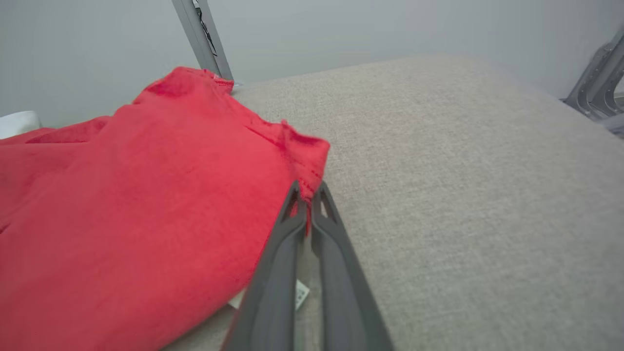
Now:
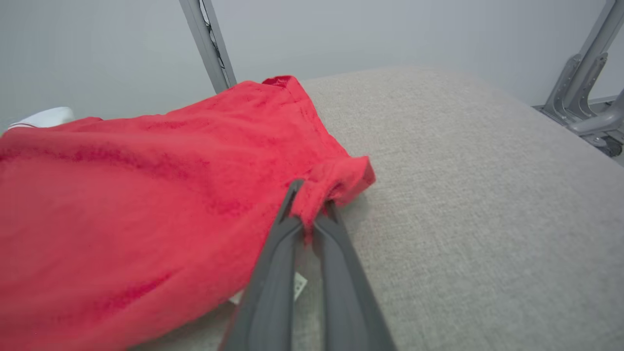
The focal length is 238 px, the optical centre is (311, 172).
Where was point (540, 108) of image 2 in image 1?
[563, 101]
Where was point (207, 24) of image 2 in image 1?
[196, 7]
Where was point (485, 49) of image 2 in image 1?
[509, 36]
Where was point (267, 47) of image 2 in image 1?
[264, 31]
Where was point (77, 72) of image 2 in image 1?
[54, 61]
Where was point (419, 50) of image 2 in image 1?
[435, 35]
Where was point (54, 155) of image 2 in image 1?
out of view
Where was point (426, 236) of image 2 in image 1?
[484, 333]
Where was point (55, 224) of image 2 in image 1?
out of view
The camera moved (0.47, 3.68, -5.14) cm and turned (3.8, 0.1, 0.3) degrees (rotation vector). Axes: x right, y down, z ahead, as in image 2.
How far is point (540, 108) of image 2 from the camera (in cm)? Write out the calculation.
Same point in image 1: (563, 101)
Lens distortion: too large to triangulate
Depth ≈ 71.5 cm
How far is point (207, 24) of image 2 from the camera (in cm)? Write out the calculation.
Same point in image 1: (196, 7)
Lens distortion: small
Without the rotation = (196, 7) rotated by (-3.8, -0.1, -0.3) degrees = (200, 30)
Shift in x = 200 − 207 = -7 px, too small to triangulate
Depth ≈ 54.0 cm
